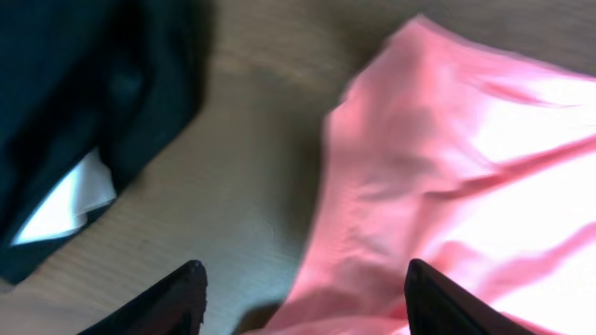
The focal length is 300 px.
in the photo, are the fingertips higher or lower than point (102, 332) Higher.
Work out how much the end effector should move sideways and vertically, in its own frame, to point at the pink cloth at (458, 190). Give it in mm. Right by 99mm / down by 23mm.
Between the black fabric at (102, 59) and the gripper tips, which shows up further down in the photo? The gripper tips.
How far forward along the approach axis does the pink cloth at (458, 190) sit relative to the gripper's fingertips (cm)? 9cm.
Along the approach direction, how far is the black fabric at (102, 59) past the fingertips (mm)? 89mm.
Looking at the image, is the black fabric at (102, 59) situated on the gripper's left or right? Left.
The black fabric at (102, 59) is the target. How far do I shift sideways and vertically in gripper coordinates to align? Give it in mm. Left by 100mm / up by 55mm.
